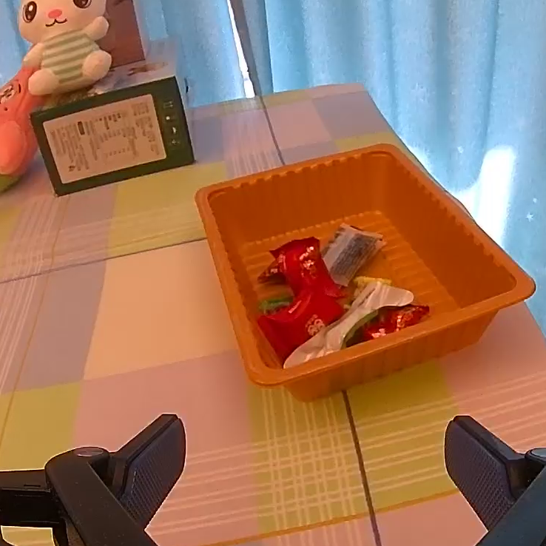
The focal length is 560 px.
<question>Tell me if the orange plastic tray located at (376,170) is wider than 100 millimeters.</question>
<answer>yes</answer>
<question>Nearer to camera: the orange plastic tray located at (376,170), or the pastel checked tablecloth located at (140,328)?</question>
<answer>the pastel checked tablecloth</answer>
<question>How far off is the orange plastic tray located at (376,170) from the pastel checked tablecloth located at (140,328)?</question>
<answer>around 0.287 meters</answer>
